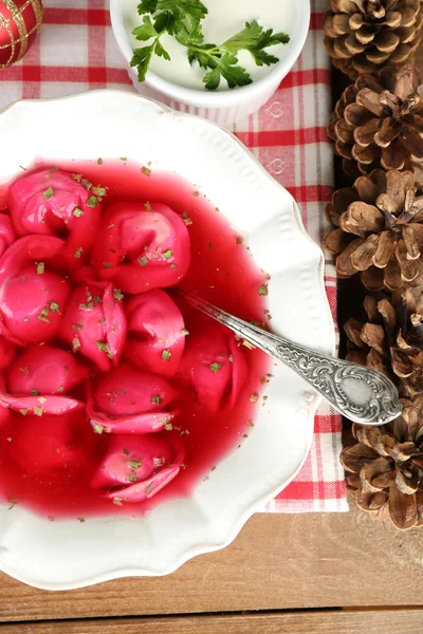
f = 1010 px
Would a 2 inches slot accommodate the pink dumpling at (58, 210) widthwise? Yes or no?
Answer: yes
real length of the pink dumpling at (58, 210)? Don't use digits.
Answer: two inches
